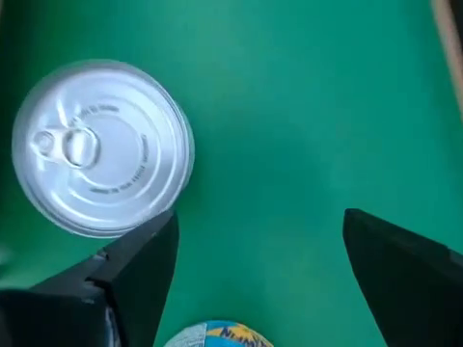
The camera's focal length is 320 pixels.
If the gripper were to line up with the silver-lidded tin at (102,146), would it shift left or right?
left
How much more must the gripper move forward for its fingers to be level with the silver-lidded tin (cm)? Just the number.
5.7
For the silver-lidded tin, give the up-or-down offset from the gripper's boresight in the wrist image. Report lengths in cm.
up: 1.4
